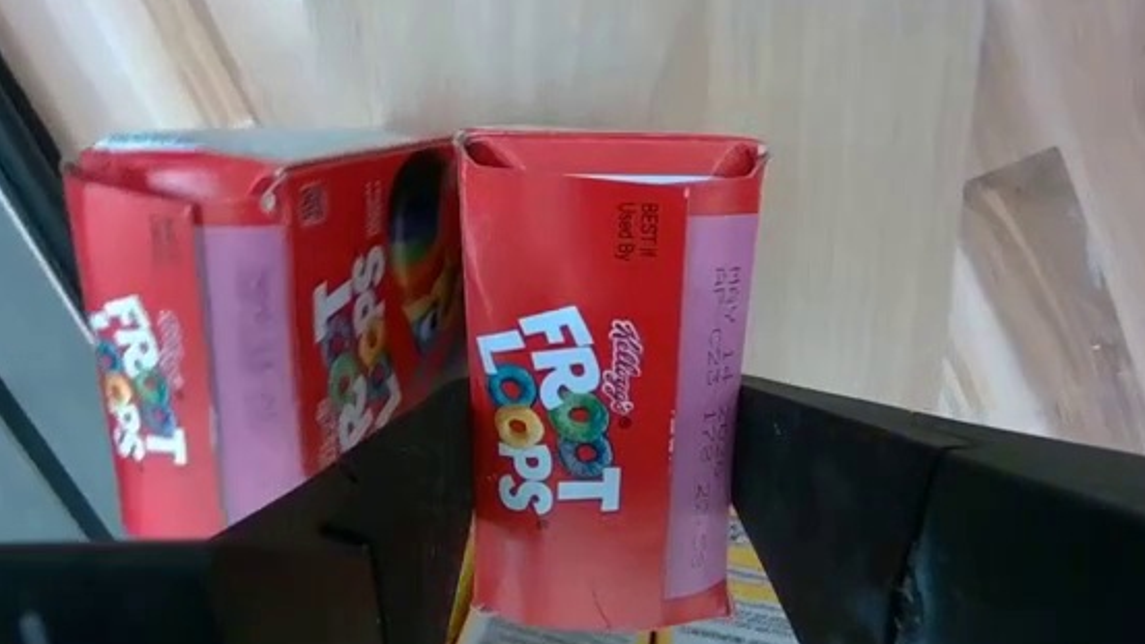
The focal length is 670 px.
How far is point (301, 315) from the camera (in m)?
0.10
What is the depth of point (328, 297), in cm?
11.3
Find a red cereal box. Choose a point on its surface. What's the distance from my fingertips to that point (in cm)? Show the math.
Where the fingertips would meet: pixel (594, 409), depth ≈ 11.0 cm
Red cereal box: pixel (605, 216), depth ≈ 8.2 cm
Forward = object depth − fingertip depth = 8.2 − 11.0 = -2.8 cm
Right of the fingertips ≈ -0.1 cm
Down from the fingertips ≈ -2.8 cm
Distance = √(forward² + right² + down²) = √((-2.8)² + (-0.1)² + (-2.8)²) = 4.0 cm
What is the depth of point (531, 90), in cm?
20.3
